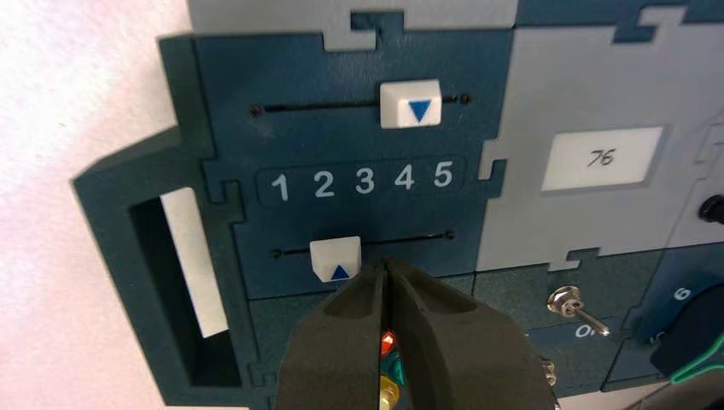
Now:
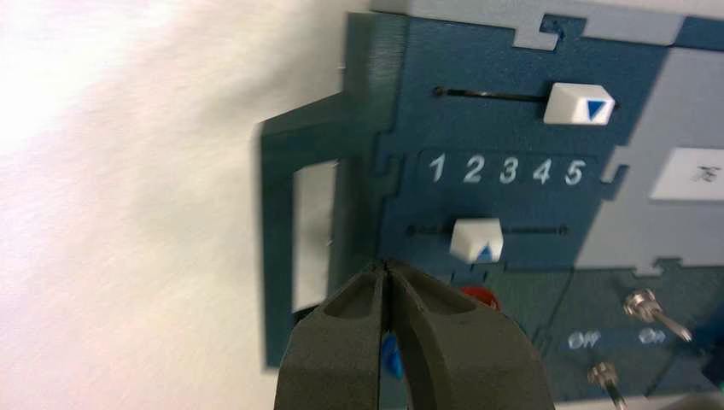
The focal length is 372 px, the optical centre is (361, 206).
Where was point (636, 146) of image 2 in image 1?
[507, 138]
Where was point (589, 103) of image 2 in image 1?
[412, 104]
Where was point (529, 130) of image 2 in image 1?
[373, 136]
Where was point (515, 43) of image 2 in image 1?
[327, 48]
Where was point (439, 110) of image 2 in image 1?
[262, 129]
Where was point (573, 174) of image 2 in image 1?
[441, 176]
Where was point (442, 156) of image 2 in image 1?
[282, 175]
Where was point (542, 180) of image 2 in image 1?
[407, 186]
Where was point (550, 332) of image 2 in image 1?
hidden
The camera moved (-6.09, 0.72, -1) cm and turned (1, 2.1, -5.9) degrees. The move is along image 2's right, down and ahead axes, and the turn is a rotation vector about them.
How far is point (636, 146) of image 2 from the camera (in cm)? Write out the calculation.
In image 1: (507, 138)
Lens distortion: small
With the camera's turn undone = (507, 138) rotated by (-1, -2.1, 5.9) degrees = (497, 160)
Shift in x = 497 - 636 = -139 px
Pixels from centre = 497 - 361 = 136 px
Depth = (focal length · move right - pixels from centre · move ahead) / shift = (372 · (-6.09) - 136 · (-1)) / (-139) = (-2265.48 - (-136)) / (-139) = -2129.48 / (-139) = 15.3 cm
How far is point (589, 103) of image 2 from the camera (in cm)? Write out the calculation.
In image 1: (412, 104)
Lens distortion: small
With the camera's turn undone = (412, 104) rotated by (-1, -2.1, 5.9) degrees = (408, 116)
Shift in x = 408 - 589 = -181 px
Pixels from centre = 408 - 361 = 47 px
Depth = (focal length · move right - pixels from centre · move ahead) / shift = (372 · (-6.09) - 47 · (-1)) / (-181) = (-2265.48 - (-47)) / (-181) = -2218.48 / (-181) = 12.3 cm
